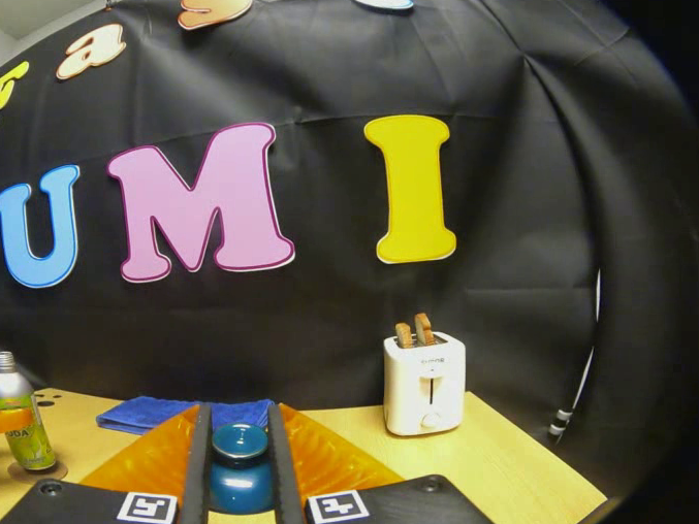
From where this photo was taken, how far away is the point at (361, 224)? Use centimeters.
65.6 cm from the camera.
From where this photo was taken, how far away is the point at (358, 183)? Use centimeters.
65.4 cm from the camera.
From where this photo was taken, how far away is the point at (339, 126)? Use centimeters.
65.1 cm from the camera.
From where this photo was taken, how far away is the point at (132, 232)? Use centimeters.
62.6 cm from the camera.
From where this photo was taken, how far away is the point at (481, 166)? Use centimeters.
64.7 cm from the camera.
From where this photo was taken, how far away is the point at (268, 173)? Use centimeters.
65.0 cm from the camera.
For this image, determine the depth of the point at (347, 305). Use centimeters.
Estimated at 66.4 cm.
